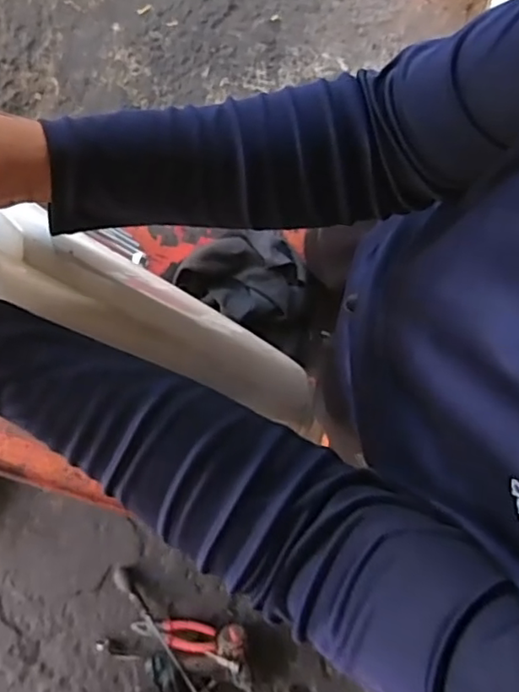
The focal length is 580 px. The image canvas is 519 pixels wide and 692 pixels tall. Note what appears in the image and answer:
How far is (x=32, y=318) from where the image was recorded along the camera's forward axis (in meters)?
0.332

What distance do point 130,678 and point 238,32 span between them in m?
1.557

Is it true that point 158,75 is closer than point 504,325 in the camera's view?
No

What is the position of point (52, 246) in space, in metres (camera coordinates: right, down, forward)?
(-0.140, -0.068, 0.363)

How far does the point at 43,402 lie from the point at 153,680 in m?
1.215

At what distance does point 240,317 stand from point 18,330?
678mm

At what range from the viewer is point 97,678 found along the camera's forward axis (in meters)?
1.407

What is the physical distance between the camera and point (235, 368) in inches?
17.26

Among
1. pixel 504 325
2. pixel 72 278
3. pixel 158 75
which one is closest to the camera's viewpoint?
pixel 504 325

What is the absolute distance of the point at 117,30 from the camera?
1.362 meters

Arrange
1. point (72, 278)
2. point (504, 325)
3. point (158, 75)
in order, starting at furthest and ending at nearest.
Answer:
point (158, 75) → point (72, 278) → point (504, 325)

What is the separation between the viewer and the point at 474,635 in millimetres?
286

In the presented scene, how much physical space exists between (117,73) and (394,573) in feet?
4.610

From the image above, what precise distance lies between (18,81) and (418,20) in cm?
108.6

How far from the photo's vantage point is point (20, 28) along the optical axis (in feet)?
4.278

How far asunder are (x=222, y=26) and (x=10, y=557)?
4.657 ft

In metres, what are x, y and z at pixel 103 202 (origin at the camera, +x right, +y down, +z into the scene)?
(-0.095, -0.088, 0.328)

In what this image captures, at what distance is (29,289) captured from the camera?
14.60 inches

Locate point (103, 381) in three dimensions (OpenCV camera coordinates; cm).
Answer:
(-9.0, 1.6, 32.5)

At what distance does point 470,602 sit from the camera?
11.45 inches

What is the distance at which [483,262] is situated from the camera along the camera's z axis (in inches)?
12.52

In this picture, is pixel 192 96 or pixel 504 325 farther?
pixel 192 96

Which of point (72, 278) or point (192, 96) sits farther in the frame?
point (192, 96)
